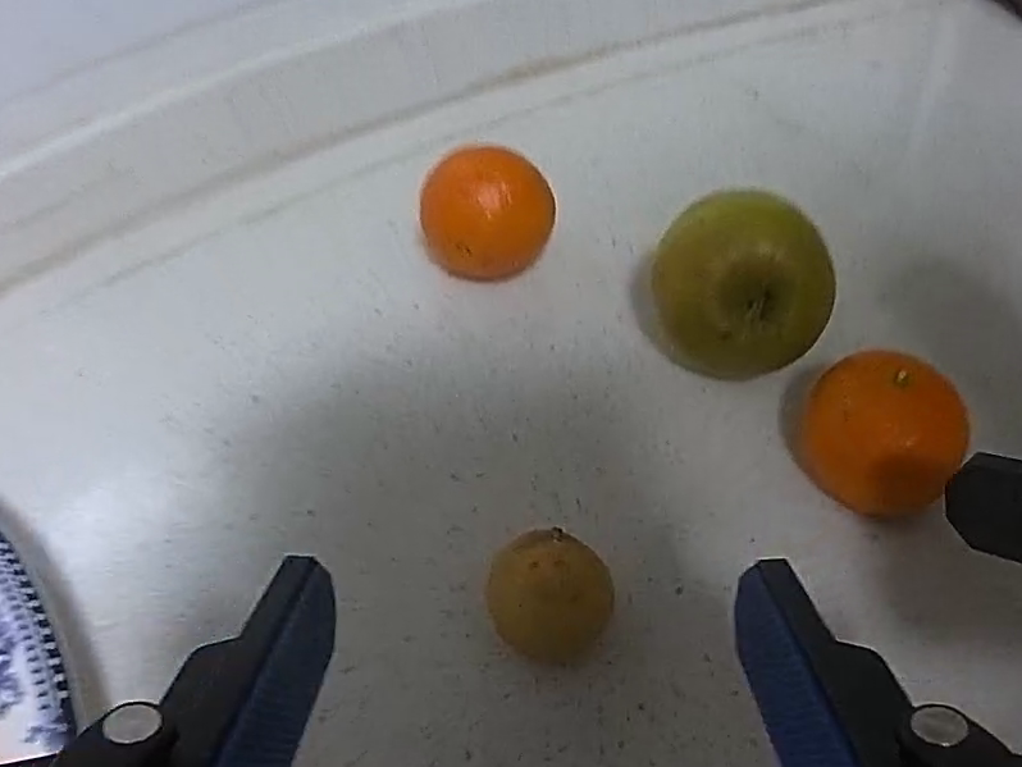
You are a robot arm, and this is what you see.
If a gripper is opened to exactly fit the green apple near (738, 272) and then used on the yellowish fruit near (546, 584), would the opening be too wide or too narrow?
Too wide.
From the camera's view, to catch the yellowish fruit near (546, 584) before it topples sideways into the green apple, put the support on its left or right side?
Right.
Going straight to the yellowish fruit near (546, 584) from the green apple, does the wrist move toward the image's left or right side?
Left.
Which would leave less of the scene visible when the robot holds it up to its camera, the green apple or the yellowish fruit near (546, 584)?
The green apple.
